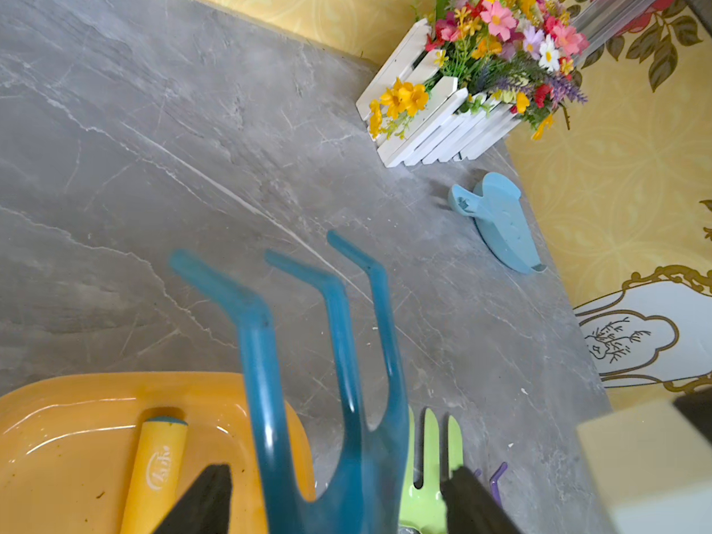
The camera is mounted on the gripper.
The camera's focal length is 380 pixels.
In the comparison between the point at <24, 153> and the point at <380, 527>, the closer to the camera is the point at <380, 527>.
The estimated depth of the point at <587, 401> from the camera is 518 mm.
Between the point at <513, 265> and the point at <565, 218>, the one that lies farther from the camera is the point at <565, 218>.
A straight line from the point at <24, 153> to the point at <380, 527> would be 304 mm long.
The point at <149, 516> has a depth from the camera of 193 mm.
